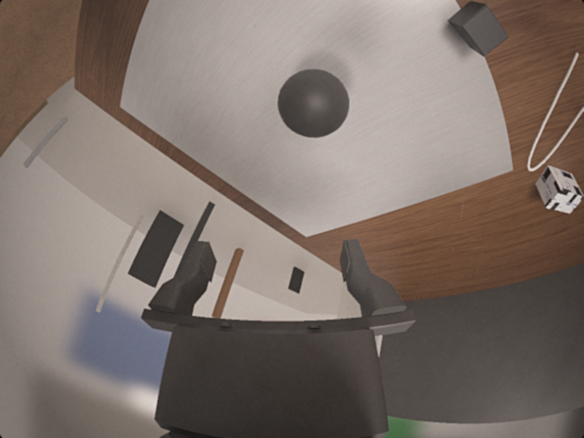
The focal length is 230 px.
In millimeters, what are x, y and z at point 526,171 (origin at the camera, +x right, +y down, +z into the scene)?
(325, -66, 185)

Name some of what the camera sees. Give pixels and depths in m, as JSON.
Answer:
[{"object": "block", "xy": [471, 37], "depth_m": 0.091}, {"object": "ball", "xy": [313, 103], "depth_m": 0.161}]

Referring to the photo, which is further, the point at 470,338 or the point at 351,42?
the point at 470,338

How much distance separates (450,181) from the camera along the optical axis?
0.253m

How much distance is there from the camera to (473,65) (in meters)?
0.127

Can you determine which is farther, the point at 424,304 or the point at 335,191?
the point at 424,304

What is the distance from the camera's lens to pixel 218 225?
242.5cm

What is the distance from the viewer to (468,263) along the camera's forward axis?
0.414 meters

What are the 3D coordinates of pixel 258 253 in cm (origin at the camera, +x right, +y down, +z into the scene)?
(-42.1, 43.2, 280.9)

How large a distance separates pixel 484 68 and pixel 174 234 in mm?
2961

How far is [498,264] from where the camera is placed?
0.383m

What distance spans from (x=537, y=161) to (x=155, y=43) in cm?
50.8

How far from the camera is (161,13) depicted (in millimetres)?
142

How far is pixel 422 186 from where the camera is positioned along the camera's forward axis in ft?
0.913

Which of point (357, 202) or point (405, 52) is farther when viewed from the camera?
point (357, 202)

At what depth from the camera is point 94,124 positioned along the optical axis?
1.380 m

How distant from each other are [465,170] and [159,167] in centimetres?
210.5

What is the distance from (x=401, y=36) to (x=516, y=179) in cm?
25.4
